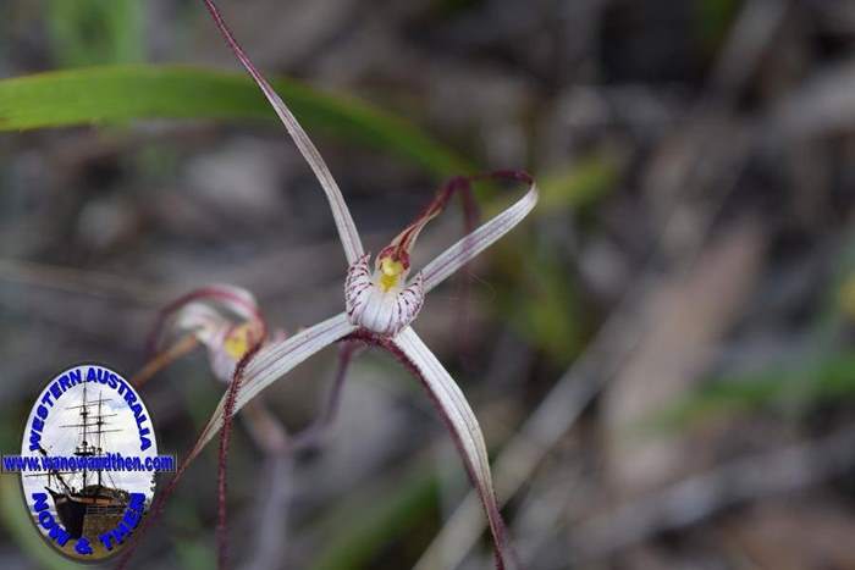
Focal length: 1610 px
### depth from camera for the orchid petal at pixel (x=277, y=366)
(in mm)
around 228 mm

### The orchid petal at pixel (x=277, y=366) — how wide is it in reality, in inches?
around 0.2 in

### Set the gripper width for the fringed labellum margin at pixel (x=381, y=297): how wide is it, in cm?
around 1.1 cm

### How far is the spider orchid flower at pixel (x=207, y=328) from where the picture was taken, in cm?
around 25.5 cm

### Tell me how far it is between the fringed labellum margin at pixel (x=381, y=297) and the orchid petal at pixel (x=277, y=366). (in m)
around 0.018 m

